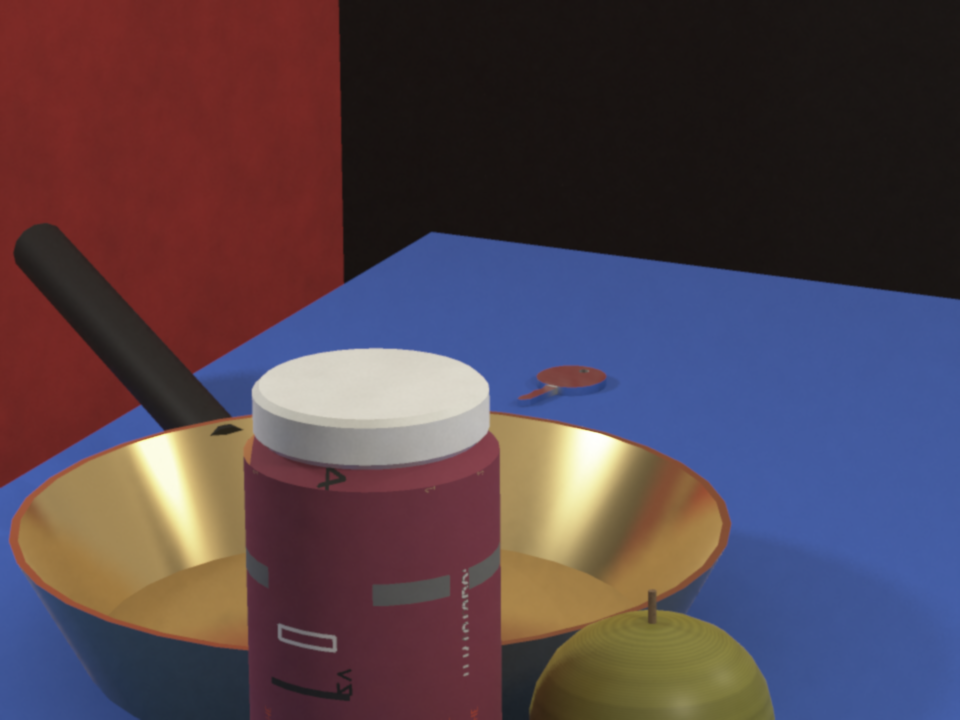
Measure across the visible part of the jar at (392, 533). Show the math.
Real size ≈ 7.4 cm
Endpoints: (245, 535), (500, 533)
Apparent size = √((500 − 245)² + (535 − 533)²) = 255 px
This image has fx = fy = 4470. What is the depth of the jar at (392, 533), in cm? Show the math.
Depth = focal length × real size / apparent size = 4470 × 7.4 / 255 = 129.7 cm
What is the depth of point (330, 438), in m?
1.26
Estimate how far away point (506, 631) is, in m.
1.50
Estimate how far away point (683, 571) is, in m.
1.50
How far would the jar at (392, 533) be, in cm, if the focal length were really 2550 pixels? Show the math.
Depth = focal length × real size / apparent size = 2550 × 7.4 / 255 = 74.0 cm
